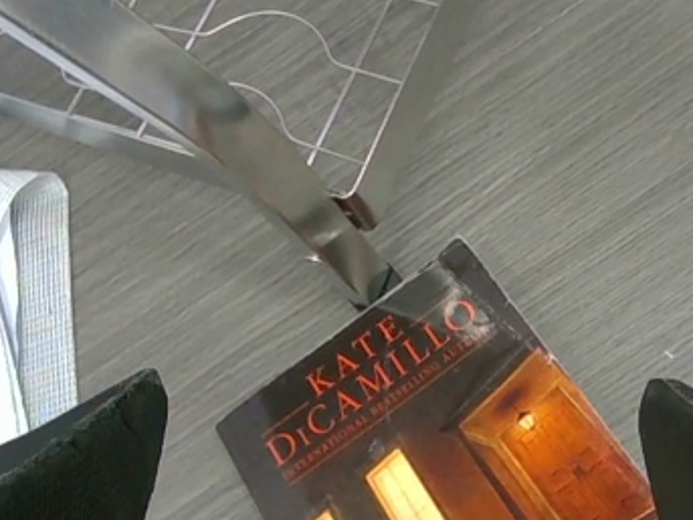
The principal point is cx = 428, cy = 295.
**Give the coordinates of the paperback book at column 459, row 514 relative to where the fingertips meet when the gripper is closed, in inches, camera axes x right, y down, z forward.**
0.6, 2.4, 5.4

